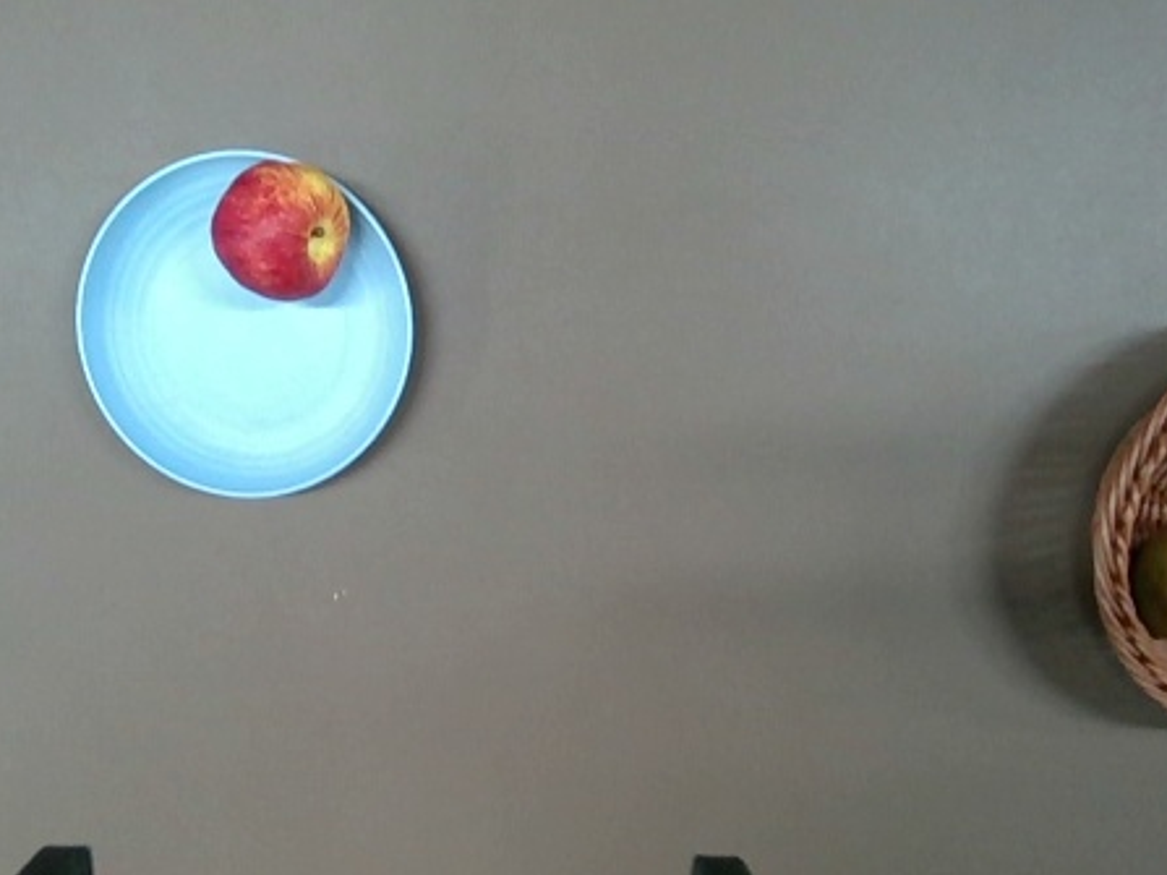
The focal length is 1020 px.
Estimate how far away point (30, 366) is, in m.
0.624
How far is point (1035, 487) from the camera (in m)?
0.608
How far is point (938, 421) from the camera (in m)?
0.603
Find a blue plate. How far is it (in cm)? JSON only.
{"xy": [228, 377], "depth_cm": 61.3}
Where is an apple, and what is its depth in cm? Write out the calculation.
Position in the image: (283, 228)
Opposite edges: (259, 292), (301, 166)
Apparent size = sqrt((301 - 259)^2 + (292 - 166)^2) = 133 px
Actual size ≈ 7.1 cm
Distance = focal length * actual size / apparent size = 1020 * 7.1 / 133 = 54.5 cm
